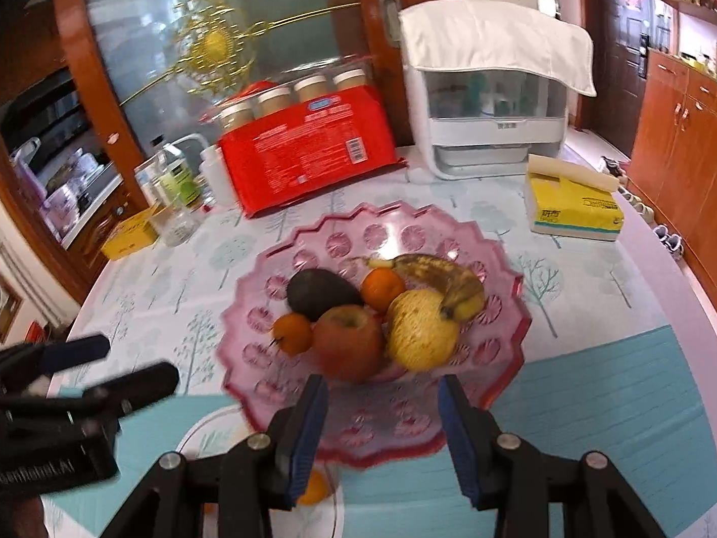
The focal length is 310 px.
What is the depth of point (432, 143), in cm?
42.1
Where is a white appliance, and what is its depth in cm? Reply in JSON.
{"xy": [477, 125], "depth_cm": 38.2}
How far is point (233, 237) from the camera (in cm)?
48.1
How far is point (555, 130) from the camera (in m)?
0.39
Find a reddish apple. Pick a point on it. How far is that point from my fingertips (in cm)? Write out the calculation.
Where the fingertips would meet: pixel (384, 386), depth ≈ 12.9 cm
Reddish apple: pixel (348, 338), depth ≈ 25.2 cm
Forward = object depth - fingertip depth = 25.2 - 12.9 = 12.3 cm
Right of the fingertips ≈ -2.8 cm
Down from the fingertips ≈ -0.6 cm
Straight-line distance = √(forward² + right² + down²) = √(12.3² + (-2.8)² + (-0.6)²) = 12.6 cm
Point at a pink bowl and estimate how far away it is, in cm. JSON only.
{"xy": [387, 417], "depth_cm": 23.1}
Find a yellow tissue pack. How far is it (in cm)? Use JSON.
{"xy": [564, 208], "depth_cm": 33.2}
